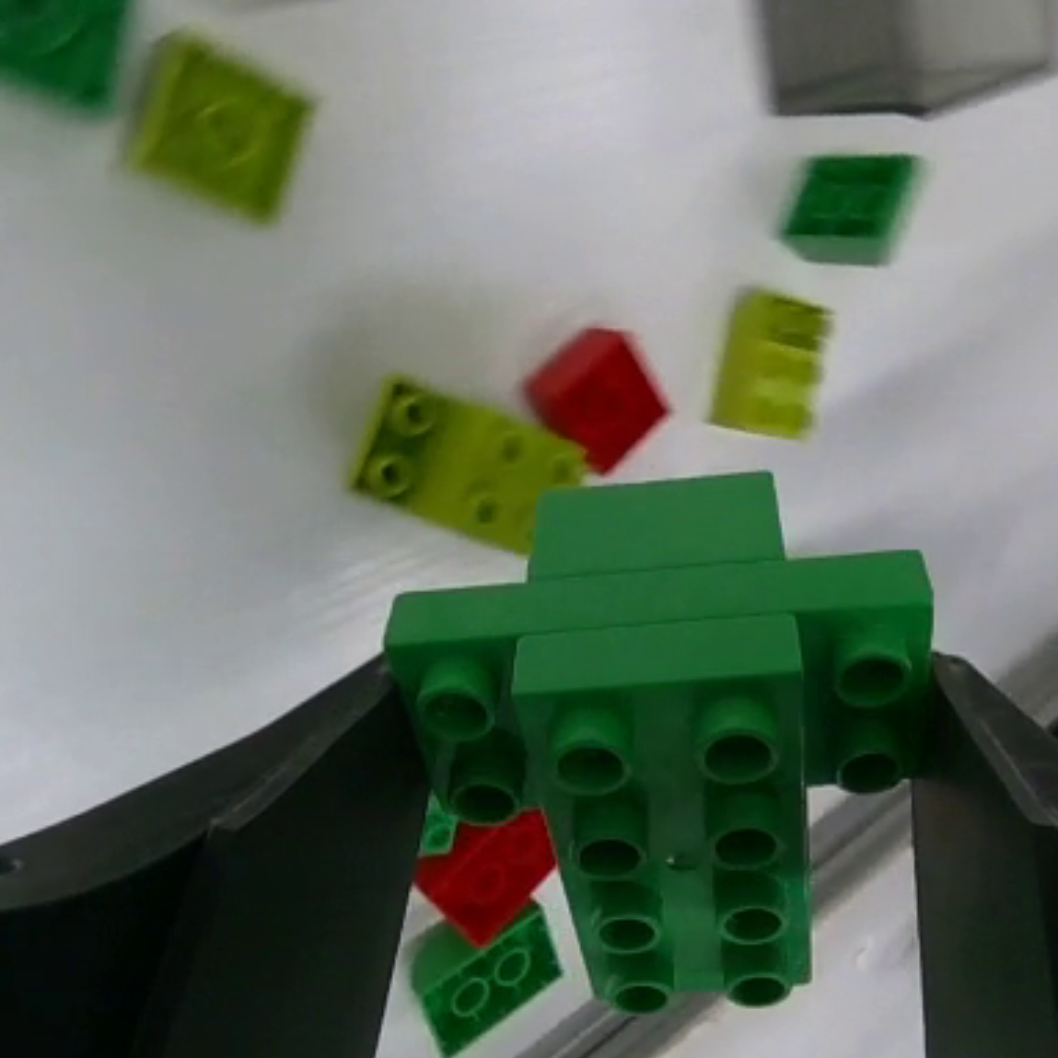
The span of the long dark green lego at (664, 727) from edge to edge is 1.2 in.
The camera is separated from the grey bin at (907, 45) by 13.5 in.
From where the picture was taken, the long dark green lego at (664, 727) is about 4.8 in away.
